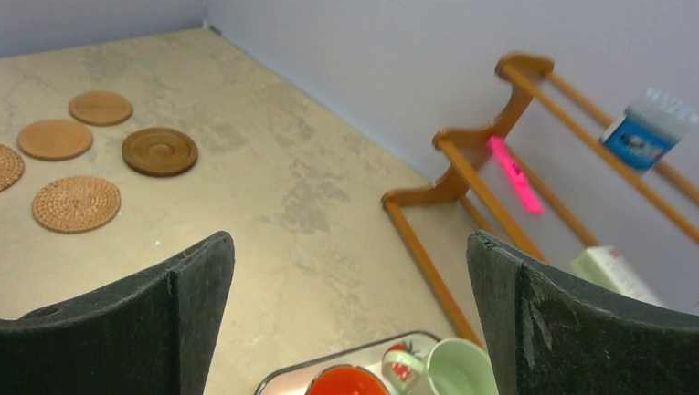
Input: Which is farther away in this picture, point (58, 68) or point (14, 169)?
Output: Point (58, 68).
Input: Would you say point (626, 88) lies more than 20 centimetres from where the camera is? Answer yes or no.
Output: Yes.
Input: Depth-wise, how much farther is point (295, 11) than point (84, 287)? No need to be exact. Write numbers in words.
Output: Thirty-nine centimetres.
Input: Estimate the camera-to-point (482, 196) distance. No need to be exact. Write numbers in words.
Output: Fifty-four centimetres.
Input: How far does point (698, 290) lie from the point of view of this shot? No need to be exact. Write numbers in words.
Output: Sixty-two centimetres.
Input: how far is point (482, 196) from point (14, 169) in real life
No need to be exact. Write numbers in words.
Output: Sixty-four centimetres.
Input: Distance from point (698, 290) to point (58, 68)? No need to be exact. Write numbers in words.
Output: One hundred fourteen centimetres.
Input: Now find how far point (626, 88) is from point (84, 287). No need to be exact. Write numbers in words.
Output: Seventy-seven centimetres.
